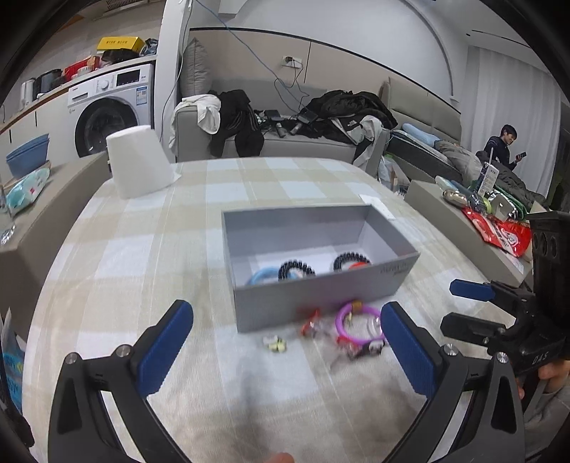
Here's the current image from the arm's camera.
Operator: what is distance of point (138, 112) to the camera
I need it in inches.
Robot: 34.1 inches
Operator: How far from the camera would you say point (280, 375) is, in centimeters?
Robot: 15.0 centimeters
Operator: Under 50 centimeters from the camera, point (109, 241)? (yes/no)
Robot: yes
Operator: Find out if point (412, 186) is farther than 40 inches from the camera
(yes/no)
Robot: no
